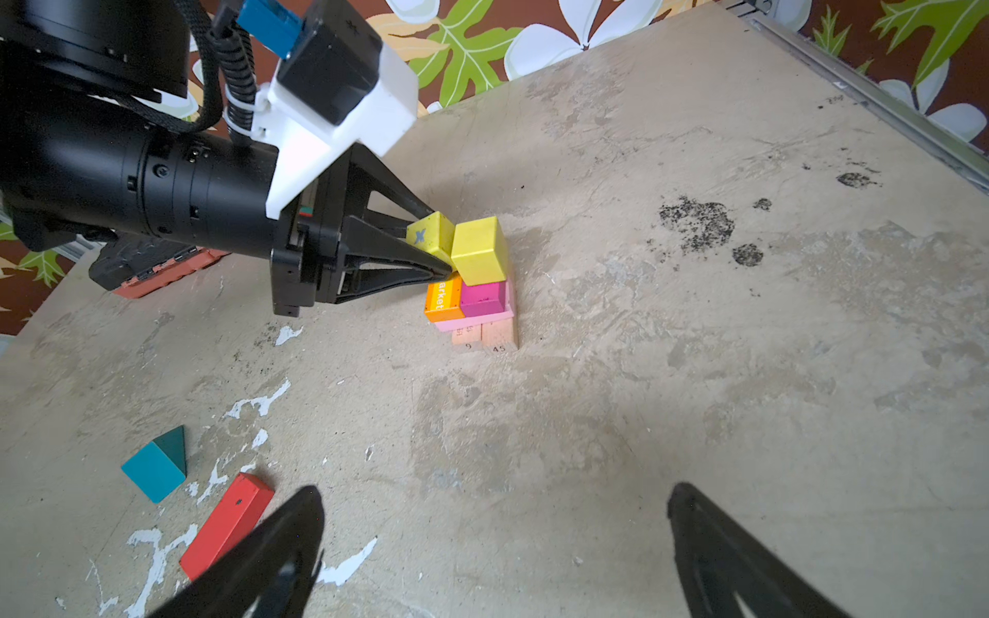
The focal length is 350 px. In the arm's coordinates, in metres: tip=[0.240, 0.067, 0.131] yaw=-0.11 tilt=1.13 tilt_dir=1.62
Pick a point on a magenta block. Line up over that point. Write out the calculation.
Magenta block: at (482, 299)
Going straight down, the gripper lands at: (562, 543)
Error right in the picture ≈ -0.031 m
Error up in the picture ≈ 0.129 m
Picture right, in the arm's axes = (cos(yaw), sin(yaw)) = (cos(-0.11), sin(-0.11)) = (0.994, -0.110)
Picture up, in the arm's axes = (-sin(yaw), cos(yaw)) = (0.110, 0.994)
Move = error right × picture right + error up × picture up = -0.031 × (0.994, -0.110) + 0.129 × (0.110, 0.994) = (-0.017, 0.132) m
Target = tip + move = (0.240, 0.067) + (-0.017, 0.132) = (0.223, 0.199) m
Distance to move = √((-0.017)² + 0.132²) = 0.133 m
Lined up to begin with (within 0.02 m)? 0.133 ≥ 0.02, so no
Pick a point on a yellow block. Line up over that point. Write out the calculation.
Yellow block: at (479, 254)
Going straight down, the gripper lands at: (562, 543)
Error right in the picture ≈ -0.023 m
Error up in the picture ≈ 0.140 m
Picture right, in the arm's axes = (cos(yaw), sin(yaw)) = (cos(-0.11), sin(-0.11)) = (0.994, -0.110)
Picture up, in the arm's axes = (-sin(yaw), cos(yaw)) = (0.110, 0.994)
Move = error right × picture right + error up × picture up = -0.023 × (0.994, -0.110) + 0.140 × (0.110, 0.994) = (-0.007, 0.142) m
Target = tip + move = (0.240, 0.067) + (-0.007, 0.142) = (0.233, 0.209) m
Distance to move = √((-0.007)² + 0.142²) = 0.142 m
Lined up to begin with (within 0.02 m)? 0.142 ≥ 0.02, so no
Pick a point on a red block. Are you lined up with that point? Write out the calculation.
Red block: at (235, 516)
Going straight down, the gripper lands at: (562, 543)
Error right in the picture ≈ -0.226 m
Error up in the picture ≈ 0.020 m
Picture right, in the arm's axes = (cos(yaw), sin(yaw)) = (cos(-0.11), sin(-0.11)) = (0.994, -0.110)
Picture up, in the arm's axes = (-sin(yaw), cos(yaw)) = (0.110, 0.994)
Move = error right × picture right + error up × picture up = -0.226 × (0.994, -0.110) + 0.020 × (0.110, 0.994) = (-0.222, 0.045) m
Target = tip + move = (0.240, 0.067) + (-0.222, 0.045) = (0.018, 0.112) m
Distance to move = √((-0.222)² + 0.045²) = 0.227 m
Lined up (within 0.02 m)? 0.227 ≥ 0.02, so no
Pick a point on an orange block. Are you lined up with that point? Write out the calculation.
Orange block: at (444, 292)
Going straight down, the gripper lands at: (562, 543)
Error right in the picture ≈ -0.060 m
Error up in the picture ≈ 0.143 m
Picture right, in the arm's axes = (cos(yaw), sin(yaw)) = (cos(-0.11), sin(-0.11)) = (0.994, -0.110)
Picture up, in the arm's axes = (-sin(yaw), cos(yaw)) = (0.110, 0.994)
Move = error right × picture right + error up × picture up = -0.060 × (0.994, -0.110) + 0.143 × (0.110, 0.994) = (-0.044, 0.149) m
Target = tip + move = (0.240, 0.067) + (-0.044, 0.149) = (0.196, 0.216) m
Distance to move = √((-0.044)² + 0.149²) = 0.155 m
Lined up (within 0.02 m)? 0.155 ≥ 0.02, so no
